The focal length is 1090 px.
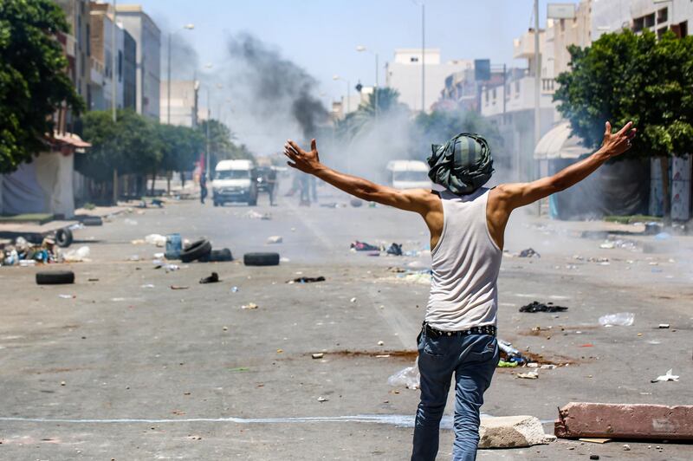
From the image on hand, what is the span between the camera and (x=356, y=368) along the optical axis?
9.40 meters

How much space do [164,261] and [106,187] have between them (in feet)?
165

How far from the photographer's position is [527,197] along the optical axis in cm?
502

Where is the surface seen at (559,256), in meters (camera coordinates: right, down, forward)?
(4.53, 0.54, 23.31)

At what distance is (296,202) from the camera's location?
60438 millimetres

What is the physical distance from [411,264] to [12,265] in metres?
7.78

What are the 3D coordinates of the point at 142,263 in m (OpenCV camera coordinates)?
(-4.00, 0.65, 21.47)

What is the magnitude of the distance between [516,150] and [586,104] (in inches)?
1469

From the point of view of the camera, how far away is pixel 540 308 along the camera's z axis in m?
13.6

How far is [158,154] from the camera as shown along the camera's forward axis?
203 feet

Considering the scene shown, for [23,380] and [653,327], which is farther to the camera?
[653,327]

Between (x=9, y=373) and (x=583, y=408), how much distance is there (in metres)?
5.09

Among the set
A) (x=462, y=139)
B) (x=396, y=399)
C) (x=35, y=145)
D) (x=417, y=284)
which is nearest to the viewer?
(x=462, y=139)

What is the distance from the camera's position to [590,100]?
29797 mm

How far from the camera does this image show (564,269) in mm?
19891

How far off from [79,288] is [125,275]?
230 centimetres

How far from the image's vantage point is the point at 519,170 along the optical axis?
202 feet

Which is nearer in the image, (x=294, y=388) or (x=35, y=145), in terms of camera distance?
(x=294, y=388)

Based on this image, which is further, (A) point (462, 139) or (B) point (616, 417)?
(B) point (616, 417)

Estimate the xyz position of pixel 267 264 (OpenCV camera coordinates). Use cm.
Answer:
(-148, 64, 2041)

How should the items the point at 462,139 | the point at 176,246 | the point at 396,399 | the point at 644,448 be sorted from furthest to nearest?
the point at 176,246
the point at 396,399
the point at 644,448
the point at 462,139

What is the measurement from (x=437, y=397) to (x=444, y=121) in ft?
228

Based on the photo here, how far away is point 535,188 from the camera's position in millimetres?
5016
